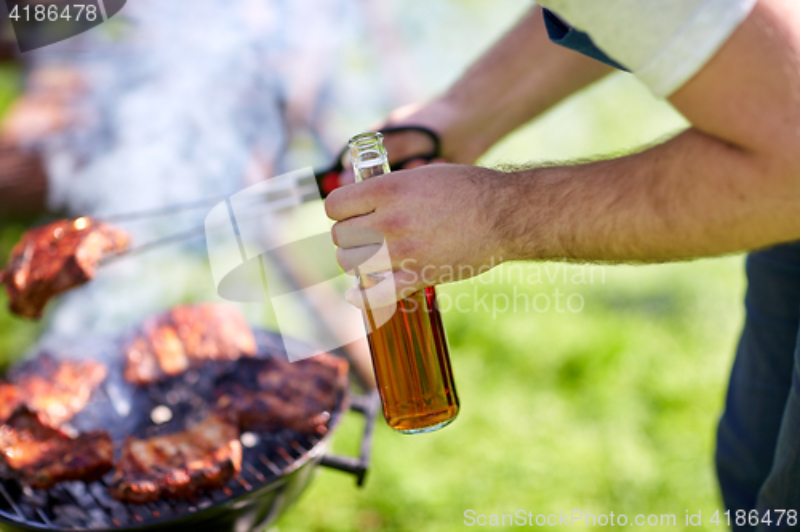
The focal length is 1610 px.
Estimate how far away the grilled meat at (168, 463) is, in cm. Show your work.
Opposite edges: (111, 486), (242, 446)
Real span ≈ 11.5 cm
Apparent span = √((242 - 111)² + (486 - 446)²) = 137 px
Distance = focal length · real span / apparent span = 1610 · 11.5 / 137 = 135.1 cm
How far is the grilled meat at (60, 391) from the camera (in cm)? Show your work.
Opposite edges: (0, 384), (99, 384)
Real span ≈ 9.0 cm
Apparent span = 99 - 0 = 99 px
Distance = focal length · real span / apparent span = 1610 · 9.0 / 99 = 146.4 cm
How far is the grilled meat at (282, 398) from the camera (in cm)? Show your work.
Opposite edges: (215, 387), (346, 386)
Real span ≈ 11.7 cm
Apparent span = √((346 - 215)² + (387 - 386)²) = 131 px
Distance = focal length · real span / apparent span = 1610 · 11.7 / 131 = 143.8 cm
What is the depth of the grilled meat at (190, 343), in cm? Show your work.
Opposite edges: (124, 365), (251, 329)
Real span ≈ 12.4 cm
Apparent span = √((251 - 124)² + (365 - 329)²) = 132 px
Distance = focal length · real span / apparent span = 1610 · 12.4 / 132 = 151.2 cm
